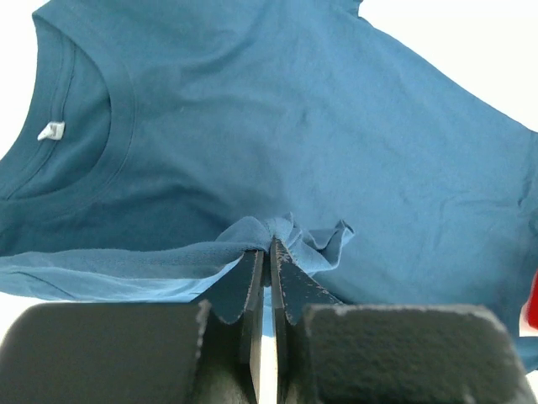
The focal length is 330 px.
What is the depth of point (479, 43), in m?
0.412
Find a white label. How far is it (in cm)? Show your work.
Location: (51, 130)
Edges: (41, 131), (63, 130)
Apparent span = sqrt((63 - 41)^2 + (131 - 130)^2) = 22 px
Real span ≈ 1.7 cm
Distance from the camera = focal length * real span / apparent span = 330 * 1.7 / 22 = 25.5 cm
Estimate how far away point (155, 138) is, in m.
0.293
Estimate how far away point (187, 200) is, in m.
0.308
